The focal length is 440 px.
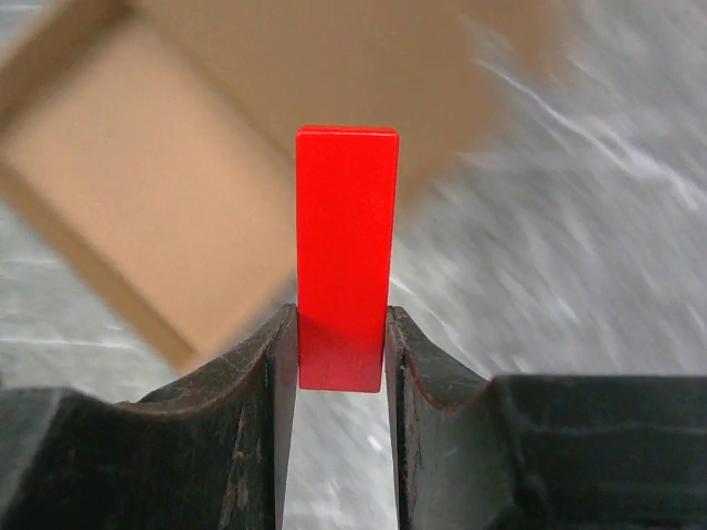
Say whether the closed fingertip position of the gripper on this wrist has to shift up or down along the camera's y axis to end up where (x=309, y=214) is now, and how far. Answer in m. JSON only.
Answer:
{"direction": "up", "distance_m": 0.031}

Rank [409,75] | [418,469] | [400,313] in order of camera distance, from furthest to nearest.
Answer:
1. [409,75]
2. [400,313]
3. [418,469]

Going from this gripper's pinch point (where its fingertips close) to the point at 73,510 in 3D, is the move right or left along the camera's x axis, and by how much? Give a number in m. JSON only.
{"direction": "left", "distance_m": 0.024}

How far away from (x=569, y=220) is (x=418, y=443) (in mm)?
239

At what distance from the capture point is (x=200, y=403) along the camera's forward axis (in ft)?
0.24

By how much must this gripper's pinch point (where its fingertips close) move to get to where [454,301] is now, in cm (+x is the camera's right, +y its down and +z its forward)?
(6.1, 0.8, 12.4)

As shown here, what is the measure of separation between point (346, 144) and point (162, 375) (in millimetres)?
222

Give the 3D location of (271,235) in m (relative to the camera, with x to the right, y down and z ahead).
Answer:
(-0.057, -0.016, 0.272)

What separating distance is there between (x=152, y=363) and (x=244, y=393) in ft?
0.73

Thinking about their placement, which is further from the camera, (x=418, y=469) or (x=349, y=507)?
(x=349, y=507)

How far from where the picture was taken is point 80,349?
27.4 cm

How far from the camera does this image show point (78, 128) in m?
0.27

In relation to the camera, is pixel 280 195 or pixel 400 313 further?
pixel 280 195

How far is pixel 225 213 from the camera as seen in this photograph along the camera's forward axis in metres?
0.27

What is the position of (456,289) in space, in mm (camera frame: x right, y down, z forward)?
(60, 18, 274)

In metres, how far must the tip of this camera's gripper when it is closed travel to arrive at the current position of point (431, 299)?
0.13

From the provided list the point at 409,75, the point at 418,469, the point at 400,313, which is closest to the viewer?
the point at 418,469

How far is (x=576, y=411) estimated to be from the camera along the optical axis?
1.27 inches

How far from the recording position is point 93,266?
0.895ft

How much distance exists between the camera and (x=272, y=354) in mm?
106

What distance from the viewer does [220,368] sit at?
0.10 metres

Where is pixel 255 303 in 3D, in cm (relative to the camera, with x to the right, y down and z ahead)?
(-6.7, 2.6, 27.3)

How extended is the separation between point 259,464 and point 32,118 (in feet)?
0.95

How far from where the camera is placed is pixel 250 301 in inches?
10.77

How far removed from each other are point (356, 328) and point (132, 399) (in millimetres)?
206

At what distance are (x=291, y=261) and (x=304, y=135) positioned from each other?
0.16 metres
